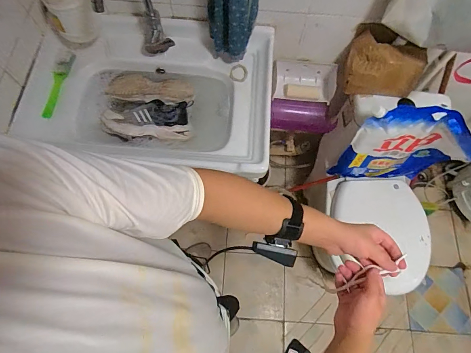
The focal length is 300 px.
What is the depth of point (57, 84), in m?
0.840
